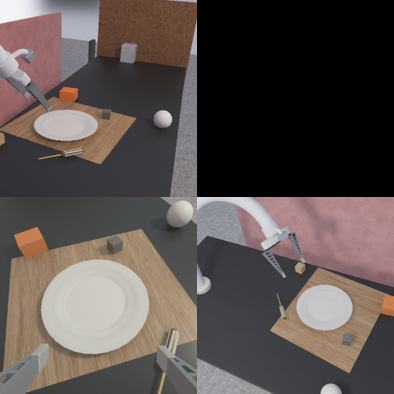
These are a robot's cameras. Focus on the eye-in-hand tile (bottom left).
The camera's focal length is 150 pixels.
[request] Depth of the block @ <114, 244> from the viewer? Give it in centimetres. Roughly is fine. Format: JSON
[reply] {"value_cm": 38}
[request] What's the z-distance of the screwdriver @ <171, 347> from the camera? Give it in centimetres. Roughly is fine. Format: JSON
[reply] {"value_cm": 25}
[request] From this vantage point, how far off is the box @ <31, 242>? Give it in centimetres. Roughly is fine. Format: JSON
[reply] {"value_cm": 39}
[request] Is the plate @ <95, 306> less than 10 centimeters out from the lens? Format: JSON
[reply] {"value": false}
